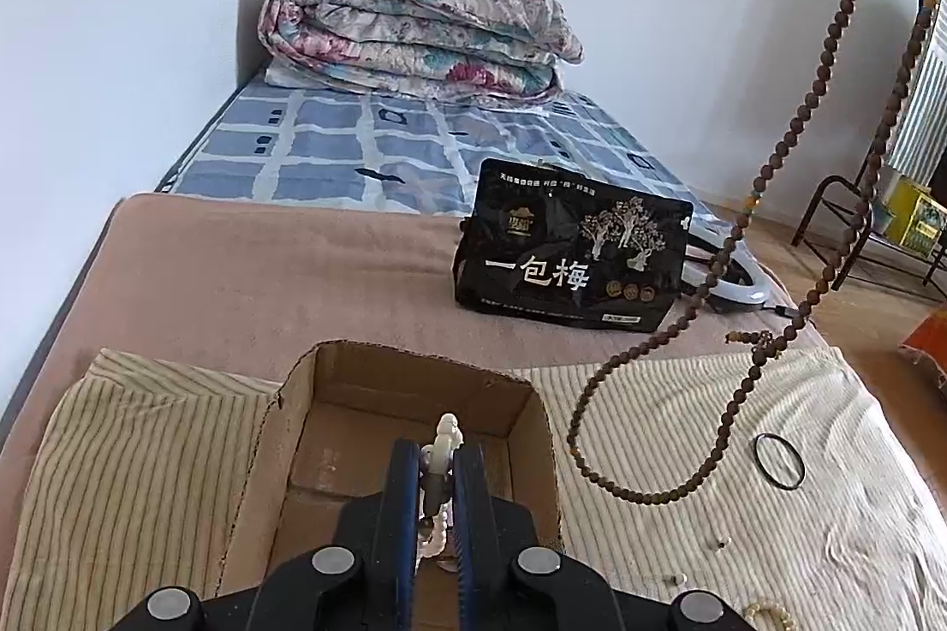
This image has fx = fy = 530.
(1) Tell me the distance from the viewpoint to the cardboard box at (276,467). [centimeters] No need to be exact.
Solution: Around 31 centimeters.
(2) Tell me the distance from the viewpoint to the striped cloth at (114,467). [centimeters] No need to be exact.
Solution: Around 30 centimeters.
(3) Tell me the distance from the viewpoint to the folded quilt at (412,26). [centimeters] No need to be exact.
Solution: Around 103 centimeters.
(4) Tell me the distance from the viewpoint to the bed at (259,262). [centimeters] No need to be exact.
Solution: Around 52 centimeters.
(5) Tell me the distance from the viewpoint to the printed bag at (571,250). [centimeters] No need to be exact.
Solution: Around 51 centimeters.
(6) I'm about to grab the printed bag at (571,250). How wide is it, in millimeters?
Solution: Around 150 millimeters.
